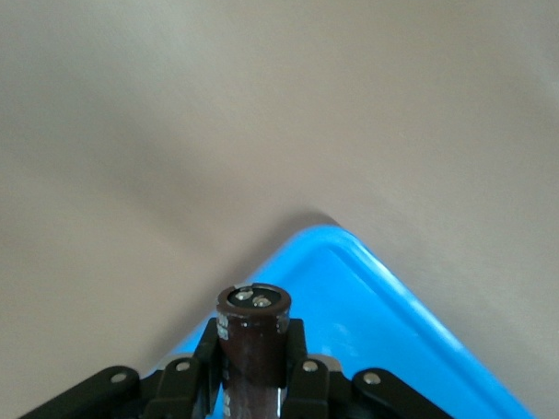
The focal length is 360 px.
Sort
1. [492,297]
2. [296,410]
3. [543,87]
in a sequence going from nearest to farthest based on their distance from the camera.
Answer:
[296,410] < [543,87] < [492,297]

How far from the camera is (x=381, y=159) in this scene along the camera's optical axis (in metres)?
0.304

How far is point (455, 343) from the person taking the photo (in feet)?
0.950

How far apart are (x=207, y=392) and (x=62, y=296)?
0.878ft

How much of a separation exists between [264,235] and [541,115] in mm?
252

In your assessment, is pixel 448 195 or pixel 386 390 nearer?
pixel 386 390

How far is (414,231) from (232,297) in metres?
0.218

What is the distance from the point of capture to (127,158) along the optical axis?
1.006ft

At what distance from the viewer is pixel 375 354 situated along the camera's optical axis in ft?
1.071

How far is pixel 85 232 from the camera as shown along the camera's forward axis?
316 millimetres

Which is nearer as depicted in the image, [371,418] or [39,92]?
[371,418]

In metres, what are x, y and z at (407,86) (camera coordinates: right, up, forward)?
(0.105, 0.101, 0.295)

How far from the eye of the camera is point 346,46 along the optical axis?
0.956 ft

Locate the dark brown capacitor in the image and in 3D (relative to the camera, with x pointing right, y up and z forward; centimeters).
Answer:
[253, 346], at (-0.9, -5.0, 12.9)

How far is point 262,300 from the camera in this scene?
140 mm

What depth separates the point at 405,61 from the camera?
0.959ft

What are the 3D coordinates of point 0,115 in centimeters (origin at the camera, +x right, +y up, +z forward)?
(-23.8, 8.0, 30.3)

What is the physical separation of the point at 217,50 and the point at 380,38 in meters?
0.133
